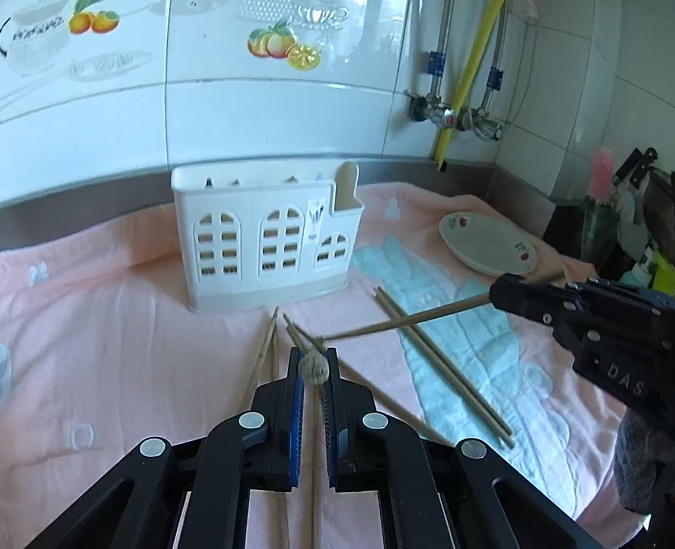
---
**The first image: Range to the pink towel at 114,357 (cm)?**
around 24.7 centimetres

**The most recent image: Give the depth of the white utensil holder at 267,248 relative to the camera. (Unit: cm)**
around 30.4 centimetres

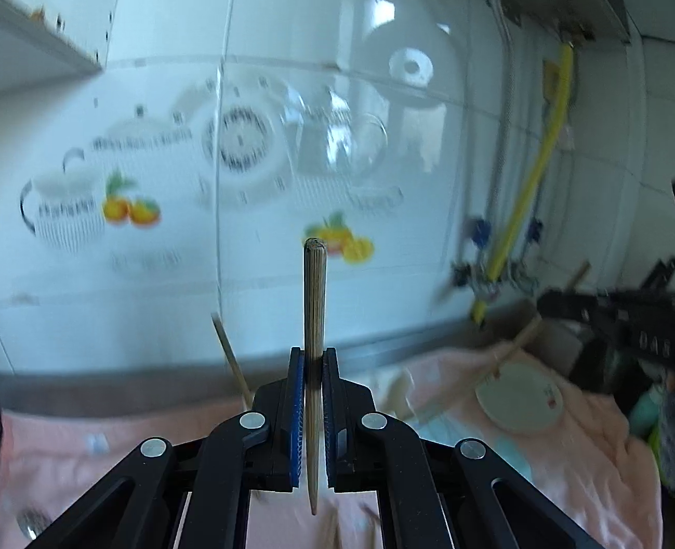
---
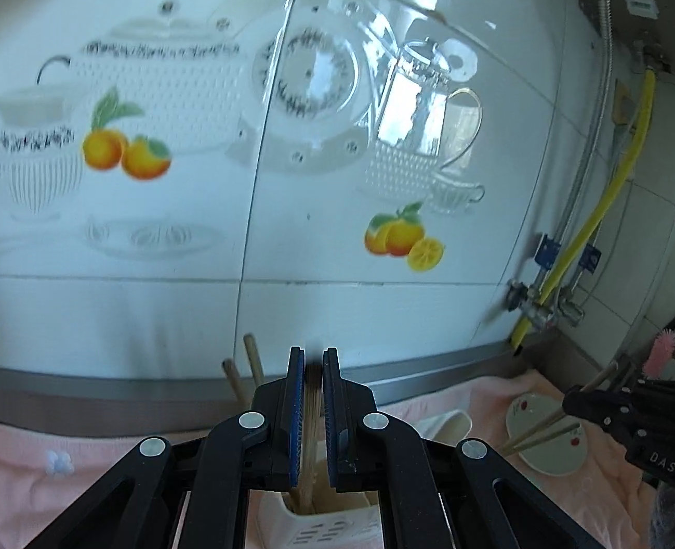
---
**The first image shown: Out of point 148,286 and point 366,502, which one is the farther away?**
point 148,286

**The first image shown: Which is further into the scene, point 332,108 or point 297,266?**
point 332,108

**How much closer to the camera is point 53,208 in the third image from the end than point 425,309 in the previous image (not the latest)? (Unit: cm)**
24.0 centimetres

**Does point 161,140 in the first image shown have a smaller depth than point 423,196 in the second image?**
yes

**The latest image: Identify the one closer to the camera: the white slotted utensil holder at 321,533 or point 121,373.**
the white slotted utensil holder at 321,533

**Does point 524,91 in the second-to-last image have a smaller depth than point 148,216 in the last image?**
no

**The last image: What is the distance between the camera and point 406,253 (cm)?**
around 30.1 centimetres

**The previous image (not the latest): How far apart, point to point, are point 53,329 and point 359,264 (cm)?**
around 41.0 centimetres

